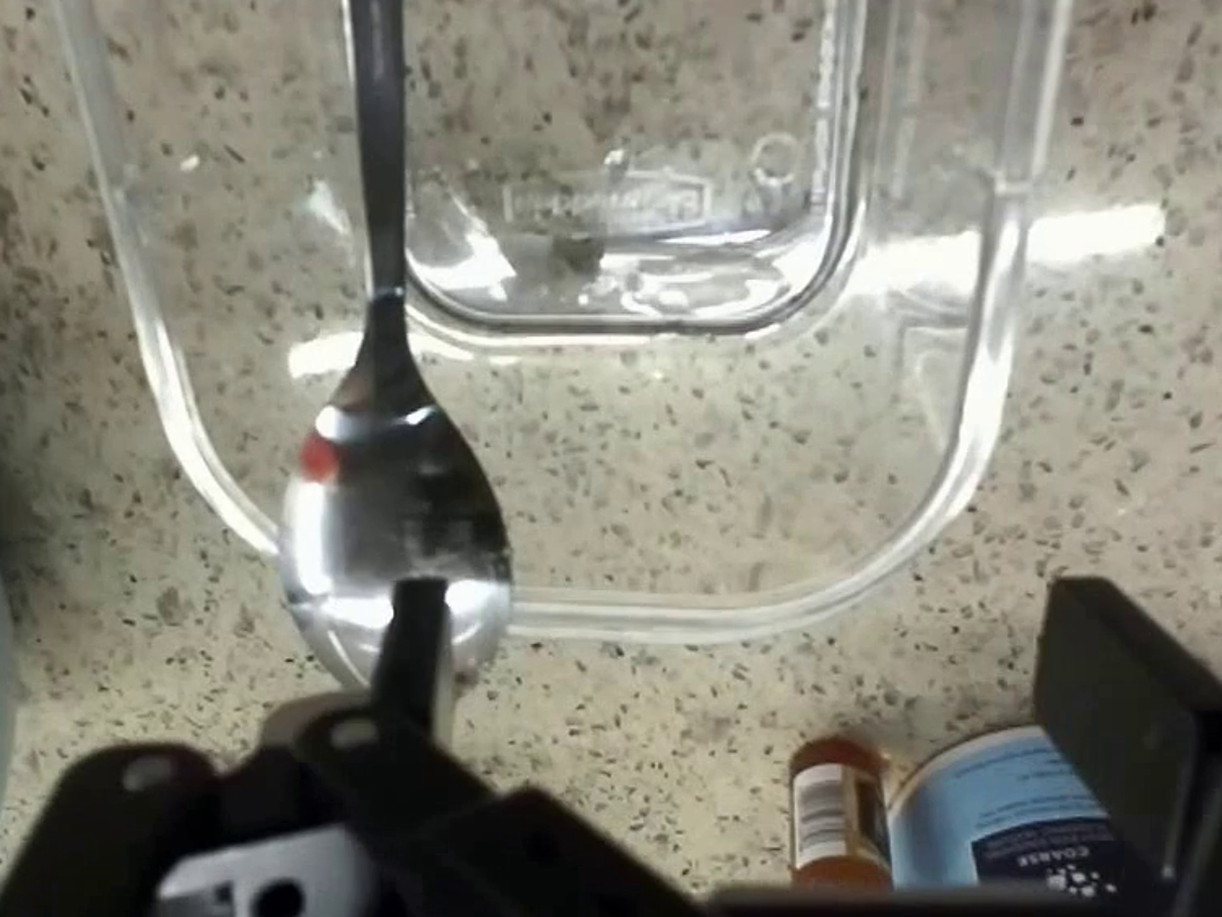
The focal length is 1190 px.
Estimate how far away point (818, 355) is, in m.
0.258
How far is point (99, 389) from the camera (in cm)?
29.0
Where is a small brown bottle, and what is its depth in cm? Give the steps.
Location: (832, 769)
Edge pixels: (790, 811), (884, 811)
Span in pixels = 884 − 790 = 94 px
Actual span ≈ 2.3 cm
Depth = focal length × actual span ÷ span in pixels = 1190 × 2.3 ÷ 94 = 29.1 cm
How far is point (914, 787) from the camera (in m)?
0.313
